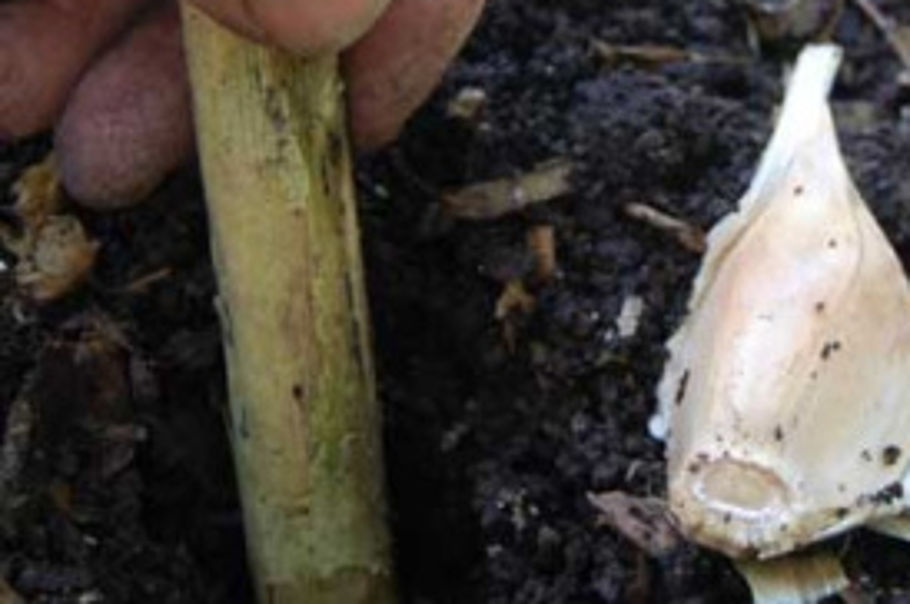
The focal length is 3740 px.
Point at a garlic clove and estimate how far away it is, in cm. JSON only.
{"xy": [798, 353], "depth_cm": 32.0}
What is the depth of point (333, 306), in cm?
30.9
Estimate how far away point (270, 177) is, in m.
0.299
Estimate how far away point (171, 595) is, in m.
0.324
